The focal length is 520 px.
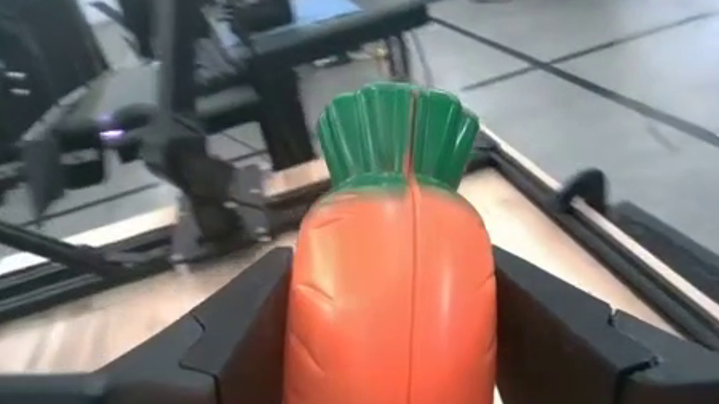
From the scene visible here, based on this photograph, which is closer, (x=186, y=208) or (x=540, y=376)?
(x=540, y=376)

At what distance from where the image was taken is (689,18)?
3433mm

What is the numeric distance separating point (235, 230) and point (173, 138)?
14.5 cm

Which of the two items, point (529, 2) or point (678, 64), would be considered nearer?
point (678, 64)

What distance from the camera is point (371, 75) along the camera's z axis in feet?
11.612

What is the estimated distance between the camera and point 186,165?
58.2cm

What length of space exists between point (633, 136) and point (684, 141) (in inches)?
7.76

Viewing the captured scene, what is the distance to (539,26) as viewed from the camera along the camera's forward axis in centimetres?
395.7

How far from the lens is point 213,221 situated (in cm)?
64.1

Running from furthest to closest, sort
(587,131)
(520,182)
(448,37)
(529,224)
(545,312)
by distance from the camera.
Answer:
(448,37) > (587,131) > (520,182) > (529,224) > (545,312)

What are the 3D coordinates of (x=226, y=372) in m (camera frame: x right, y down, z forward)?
(-0.016, 0.020, 0.062)

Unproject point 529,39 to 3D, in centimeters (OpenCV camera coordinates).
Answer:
(123.0, -118.5, 376.3)

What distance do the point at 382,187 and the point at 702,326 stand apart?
415 millimetres

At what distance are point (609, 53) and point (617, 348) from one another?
11.861 ft

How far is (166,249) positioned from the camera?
25.69 inches

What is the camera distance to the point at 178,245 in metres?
0.652

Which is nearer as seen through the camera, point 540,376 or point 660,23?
point 540,376

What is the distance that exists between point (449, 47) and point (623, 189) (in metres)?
2.276

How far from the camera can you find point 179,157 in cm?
57.6

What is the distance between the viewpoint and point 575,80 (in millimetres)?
2991

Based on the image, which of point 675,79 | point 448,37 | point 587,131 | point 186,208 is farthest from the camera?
point 448,37

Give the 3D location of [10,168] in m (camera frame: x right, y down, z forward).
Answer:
(-0.282, -0.027, 0.402)

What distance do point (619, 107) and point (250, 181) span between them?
241.1 centimetres
